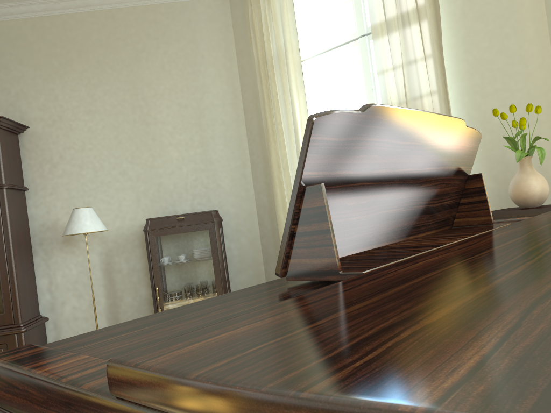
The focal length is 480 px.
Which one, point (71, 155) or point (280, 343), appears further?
point (71, 155)

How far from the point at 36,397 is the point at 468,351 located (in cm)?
37

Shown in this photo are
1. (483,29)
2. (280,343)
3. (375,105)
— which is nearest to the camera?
(280,343)

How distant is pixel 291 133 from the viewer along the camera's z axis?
13.4ft

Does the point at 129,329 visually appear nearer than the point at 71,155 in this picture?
Yes

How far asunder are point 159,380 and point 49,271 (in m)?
4.84

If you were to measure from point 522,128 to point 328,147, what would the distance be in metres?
2.48

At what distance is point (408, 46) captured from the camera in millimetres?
3340

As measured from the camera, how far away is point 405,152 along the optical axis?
3.12 feet

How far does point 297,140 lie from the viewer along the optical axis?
3.97m

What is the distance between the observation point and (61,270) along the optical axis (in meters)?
4.61

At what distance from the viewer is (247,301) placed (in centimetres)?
67

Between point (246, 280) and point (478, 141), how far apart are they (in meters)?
3.68

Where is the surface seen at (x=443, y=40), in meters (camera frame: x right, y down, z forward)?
(1.18, -1.17, 3.36)

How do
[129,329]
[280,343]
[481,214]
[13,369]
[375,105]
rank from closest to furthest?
[280,343], [13,369], [129,329], [375,105], [481,214]

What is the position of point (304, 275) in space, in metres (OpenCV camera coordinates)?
(0.05, 0.11, 0.75)

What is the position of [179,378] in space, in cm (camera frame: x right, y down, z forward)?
(-6, 10, 27)

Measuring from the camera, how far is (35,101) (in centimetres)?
464

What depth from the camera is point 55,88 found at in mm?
4651

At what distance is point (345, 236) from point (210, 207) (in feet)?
12.8

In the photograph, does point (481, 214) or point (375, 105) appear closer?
point (375, 105)

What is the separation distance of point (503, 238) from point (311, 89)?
396 centimetres

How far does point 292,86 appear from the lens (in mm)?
3995
